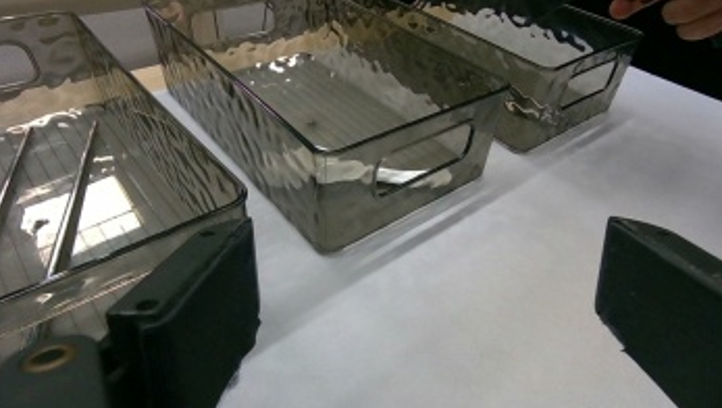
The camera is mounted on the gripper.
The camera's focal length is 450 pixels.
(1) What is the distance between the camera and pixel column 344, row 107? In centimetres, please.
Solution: About 41.1 centimetres
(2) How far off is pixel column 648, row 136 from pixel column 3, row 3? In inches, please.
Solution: About 50.4 inches
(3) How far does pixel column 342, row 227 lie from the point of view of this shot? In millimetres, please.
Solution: About 268 millimetres
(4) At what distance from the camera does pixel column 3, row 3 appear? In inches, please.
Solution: About 41.1 inches
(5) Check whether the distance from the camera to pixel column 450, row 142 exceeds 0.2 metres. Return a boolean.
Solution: True
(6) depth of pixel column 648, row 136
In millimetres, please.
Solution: About 405 millimetres
